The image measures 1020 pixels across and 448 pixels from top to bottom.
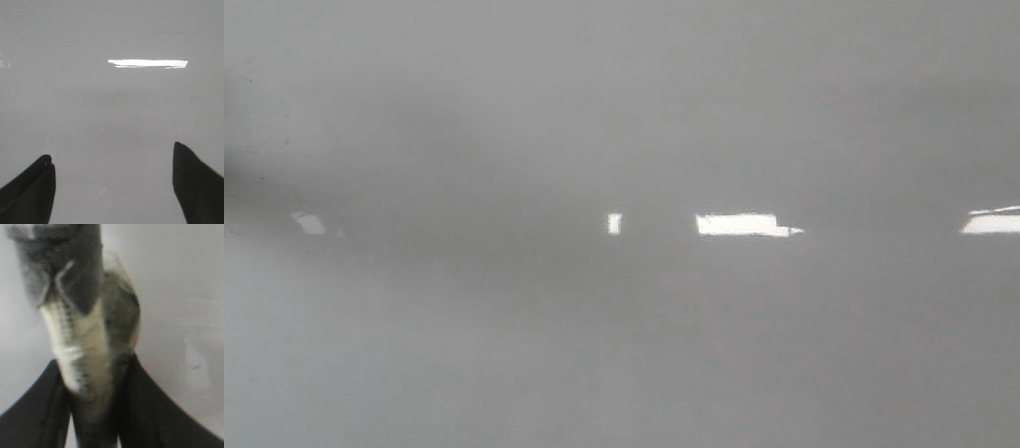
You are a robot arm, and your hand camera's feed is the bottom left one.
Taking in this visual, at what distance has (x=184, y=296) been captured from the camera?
109 mm

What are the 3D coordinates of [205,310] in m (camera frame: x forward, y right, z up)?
(0.112, 0.031, 0.008)

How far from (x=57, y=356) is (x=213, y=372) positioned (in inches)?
2.53

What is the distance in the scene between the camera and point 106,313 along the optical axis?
0.288 ft

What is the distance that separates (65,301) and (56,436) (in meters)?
0.03

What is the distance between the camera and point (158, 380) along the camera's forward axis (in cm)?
12.9

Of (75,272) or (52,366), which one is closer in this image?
(75,272)

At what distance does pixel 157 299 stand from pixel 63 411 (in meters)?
0.05

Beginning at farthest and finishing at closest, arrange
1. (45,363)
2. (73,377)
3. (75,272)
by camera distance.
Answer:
(45,363), (73,377), (75,272)

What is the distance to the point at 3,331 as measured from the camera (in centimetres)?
11.6

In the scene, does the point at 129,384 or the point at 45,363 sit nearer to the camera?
the point at 129,384

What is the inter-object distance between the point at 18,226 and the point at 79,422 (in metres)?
0.06

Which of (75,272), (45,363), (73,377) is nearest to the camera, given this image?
(75,272)

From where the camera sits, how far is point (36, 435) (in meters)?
0.07

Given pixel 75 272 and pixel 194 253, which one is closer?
pixel 75 272

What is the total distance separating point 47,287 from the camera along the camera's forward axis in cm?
6.9

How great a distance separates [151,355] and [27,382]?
4.9cm

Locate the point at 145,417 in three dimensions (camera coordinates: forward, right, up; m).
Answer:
(0.081, 0.008, -0.019)

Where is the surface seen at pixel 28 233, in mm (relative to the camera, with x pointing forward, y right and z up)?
(59, -15, 19)

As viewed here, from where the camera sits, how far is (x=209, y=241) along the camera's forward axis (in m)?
0.10

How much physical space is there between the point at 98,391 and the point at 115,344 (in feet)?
0.05

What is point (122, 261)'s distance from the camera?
10.2 centimetres

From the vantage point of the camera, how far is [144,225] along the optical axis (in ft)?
0.32
